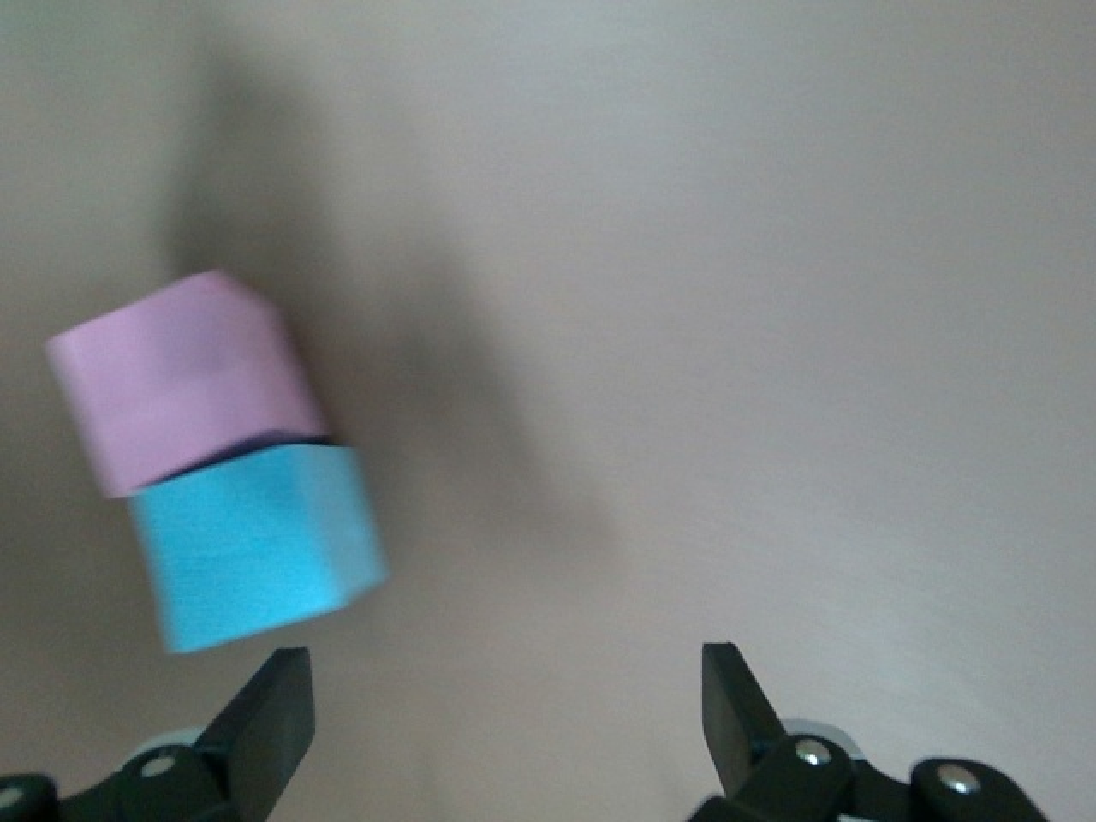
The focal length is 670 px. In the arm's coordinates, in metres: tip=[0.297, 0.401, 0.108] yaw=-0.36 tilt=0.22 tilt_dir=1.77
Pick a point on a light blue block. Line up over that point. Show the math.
Light blue block: pixel (261, 540)
Spot straight below the gripper: (556, 574)
Gap right in the picture: about -0.098 m
Gap up in the picture: about 0.021 m
Picture right, in the arm's axes = (cos(yaw), sin(yaw)) = (cos(-0.36), sin(-0.36)) = (0.936, -0.352)
Picture up, in the arm's axes = (-sin(yaw), cos(yaw)) = (0.352, 0.936)
Move = gap right * picture right + gap up * picture up = -0.098 * (0.936, -0.352) + 0.021 * (0.352, 0.936) = (-0.084, 0.054) m
New position = tip + move = (0.297, 0.401) + (-0.084, 0.054) = (0.213, 0.455) m
Distance to move = sqrt((-0.084)^2 + 0.054^2) = 0.100 m
Lined up before the move (within 0.02 m)? 0.100 >= 0.02, so no
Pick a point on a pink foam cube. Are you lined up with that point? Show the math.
Pink foam cube: pixel (184, 377)
Spot straight below the gripper: (556, 574)
Gap right in the picture: about -0.126 m
Gap up in the picture: about 0.079 m
Picture right, in the arm's axes = (cos(yaw), sin(yaw)) = (cos(-0.36), sin(-0.36)) = (0.936, -0.352)
Picture up, in the arm's axes = (-sin(yaw), cos(yaw)) = (0.352, 0.936)
Move = gap right * picture right + gap up * picture up = -0.126 * (0.936, -0.352) + 0.079 * (0.352, 0.936) = (-0.090, 0.118) m
New position = tip + move = (0.297, 0.401) + (-0.090, 0.118) = (0.207, 0.519) m
Distance to move = sqrt((-0.090)^2 + 0.118^2) = 0.148 m
Lined up (within 0.02 m)? 0.148 >= 0.02, so no
